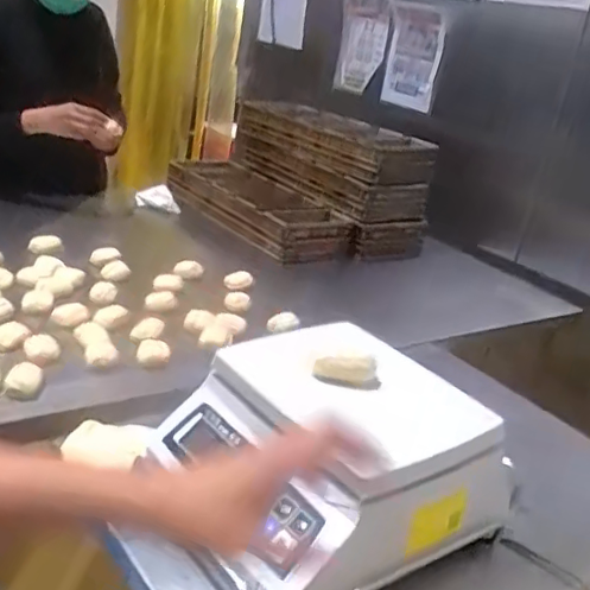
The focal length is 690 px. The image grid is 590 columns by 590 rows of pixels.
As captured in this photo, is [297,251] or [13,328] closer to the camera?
[13,328]

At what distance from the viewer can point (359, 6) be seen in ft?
7.44

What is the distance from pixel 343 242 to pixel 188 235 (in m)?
0.44

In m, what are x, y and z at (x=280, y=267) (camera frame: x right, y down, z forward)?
(-0.035, -0.068, 1.708)

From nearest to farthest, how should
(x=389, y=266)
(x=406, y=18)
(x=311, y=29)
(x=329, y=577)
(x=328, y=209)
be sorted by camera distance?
(x=329, y=577) → (x=389, y=266) → (x=328, y=209) → (x=406, y=18) → (x=311, y=29)

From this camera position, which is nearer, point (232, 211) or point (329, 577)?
point (329, 577)

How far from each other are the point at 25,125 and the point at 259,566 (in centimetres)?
144.4

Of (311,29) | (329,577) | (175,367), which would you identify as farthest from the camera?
(311,29)

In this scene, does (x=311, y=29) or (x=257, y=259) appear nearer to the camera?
(x=257, y=259)

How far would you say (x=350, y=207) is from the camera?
1.80 meters

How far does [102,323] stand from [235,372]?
538mm

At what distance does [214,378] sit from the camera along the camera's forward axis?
70.3 cm

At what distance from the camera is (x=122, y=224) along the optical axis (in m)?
1.93

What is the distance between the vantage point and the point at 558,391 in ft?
5.51

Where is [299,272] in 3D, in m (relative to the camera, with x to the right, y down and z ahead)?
(0.012, -0.057, 1.724)

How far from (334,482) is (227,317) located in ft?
2.29

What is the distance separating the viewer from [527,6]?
161.5 centimetres

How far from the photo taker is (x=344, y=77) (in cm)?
254.1

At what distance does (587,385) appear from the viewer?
5.446 ft

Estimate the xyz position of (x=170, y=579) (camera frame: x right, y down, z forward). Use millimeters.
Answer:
(-105, 241, 591)

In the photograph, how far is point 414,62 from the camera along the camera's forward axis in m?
2.23

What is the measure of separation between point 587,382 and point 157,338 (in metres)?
1.08

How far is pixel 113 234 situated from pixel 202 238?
259 millimetres
